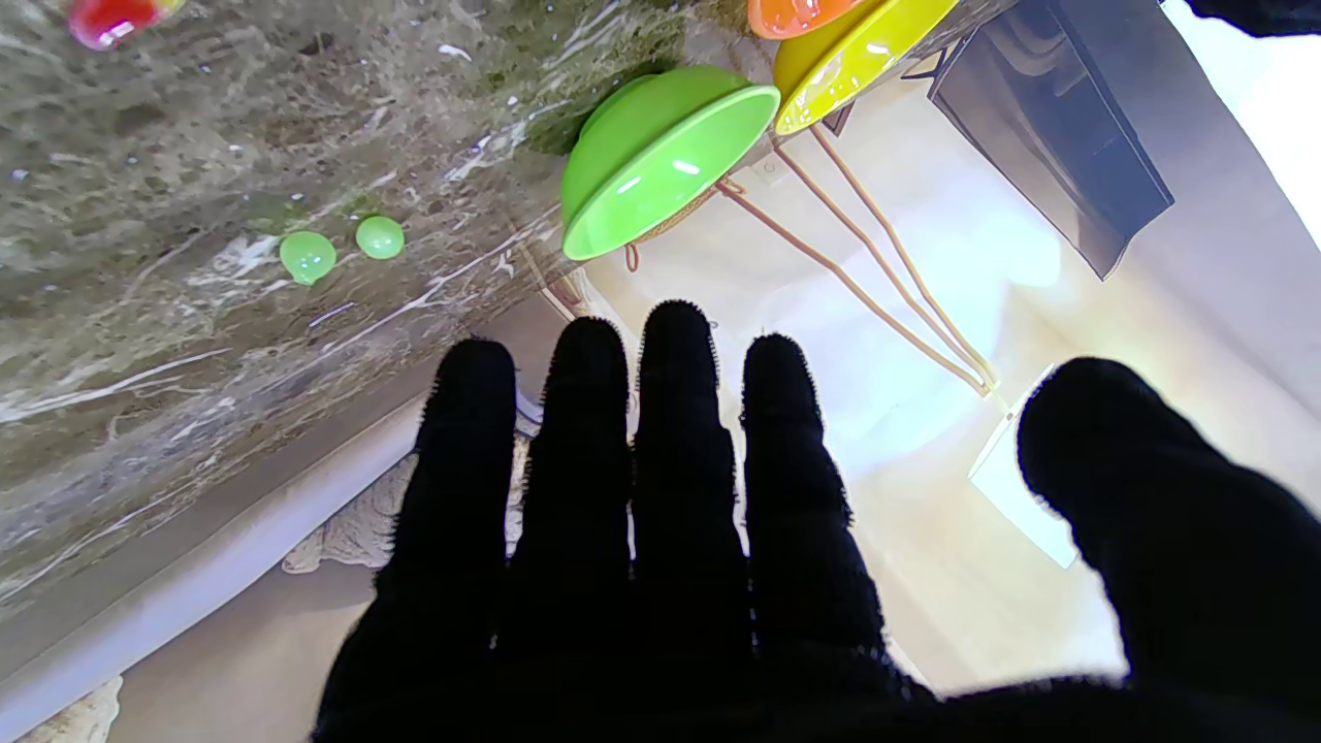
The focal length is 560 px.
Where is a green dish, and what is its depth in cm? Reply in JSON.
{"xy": [672, 130], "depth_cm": 25.9}
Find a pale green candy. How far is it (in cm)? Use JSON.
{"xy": [304, 249], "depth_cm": 22.8}
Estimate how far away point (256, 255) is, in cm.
22.7
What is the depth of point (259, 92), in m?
0.16
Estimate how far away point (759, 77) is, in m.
0.41
